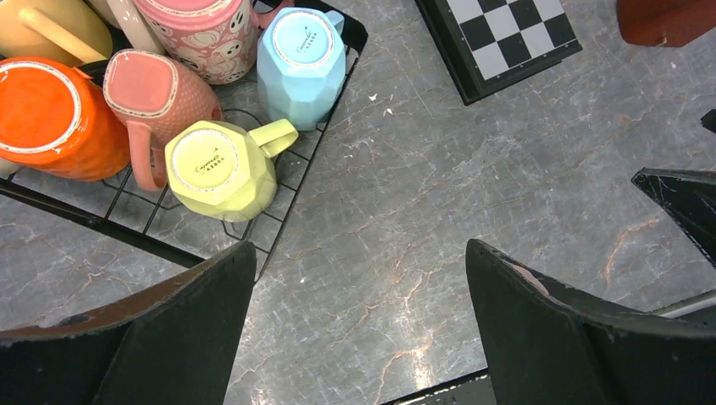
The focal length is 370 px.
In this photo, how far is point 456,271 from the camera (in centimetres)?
44.2

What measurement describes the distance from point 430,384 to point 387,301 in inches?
4.39

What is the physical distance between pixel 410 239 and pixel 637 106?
0.382 metres

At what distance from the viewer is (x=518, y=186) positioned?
0.465 metres

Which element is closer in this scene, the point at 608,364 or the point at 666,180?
the point at 608,364

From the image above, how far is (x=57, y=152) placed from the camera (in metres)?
0.271

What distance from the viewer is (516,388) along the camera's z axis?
0.330 feet

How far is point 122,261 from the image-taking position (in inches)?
14.70

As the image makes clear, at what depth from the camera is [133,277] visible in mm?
375

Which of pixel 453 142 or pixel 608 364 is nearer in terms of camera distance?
pixel 608 364

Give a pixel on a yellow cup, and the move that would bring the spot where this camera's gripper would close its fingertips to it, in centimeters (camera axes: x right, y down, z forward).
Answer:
(219,169), offset (-10.4, -4.4, 11.8)

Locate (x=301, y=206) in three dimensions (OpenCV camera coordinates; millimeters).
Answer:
(-71, 3, 411)

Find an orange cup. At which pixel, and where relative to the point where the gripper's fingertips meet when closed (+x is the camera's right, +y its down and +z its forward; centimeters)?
(51, 118), offset (-23.1, -8.2, 11.9)

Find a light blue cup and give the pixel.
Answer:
[297,63]

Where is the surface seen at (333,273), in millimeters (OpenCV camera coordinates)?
(-34, 79, 414)

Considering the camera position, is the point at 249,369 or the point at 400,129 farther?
the point at 400,129

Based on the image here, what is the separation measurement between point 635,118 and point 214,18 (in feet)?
1.788

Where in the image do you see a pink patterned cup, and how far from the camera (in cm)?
(203, 34), 27.7 cm

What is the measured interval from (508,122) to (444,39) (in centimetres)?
13.3

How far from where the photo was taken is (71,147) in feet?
0.900

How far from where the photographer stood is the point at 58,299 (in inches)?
14.20
